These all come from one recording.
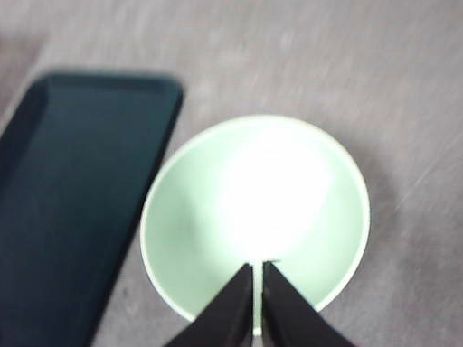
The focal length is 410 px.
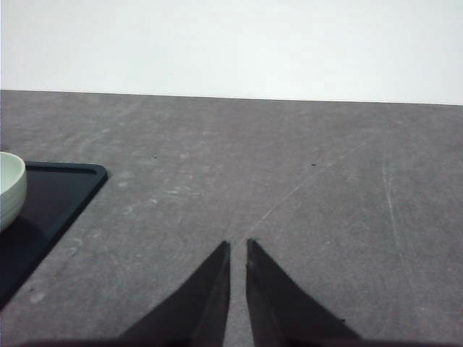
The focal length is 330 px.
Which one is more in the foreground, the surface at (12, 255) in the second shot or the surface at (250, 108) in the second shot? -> That's the surface at (12, 255) in the second shot.
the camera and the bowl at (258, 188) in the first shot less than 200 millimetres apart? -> Nope.
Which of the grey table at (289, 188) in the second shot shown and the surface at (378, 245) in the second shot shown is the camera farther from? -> Farther: the grey table at (289, 188) in the second shot shown
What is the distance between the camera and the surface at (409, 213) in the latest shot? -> Looks like 362 millimetres.
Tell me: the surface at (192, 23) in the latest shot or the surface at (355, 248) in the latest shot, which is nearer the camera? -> The surface at (355, 248) in the latest shot is in front.
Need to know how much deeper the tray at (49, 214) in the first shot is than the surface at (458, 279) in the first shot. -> The tray at (49, 214) in the first shot is farther by 92 millimetres.
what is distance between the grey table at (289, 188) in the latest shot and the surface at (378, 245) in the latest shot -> Roughly 123 millimetres.
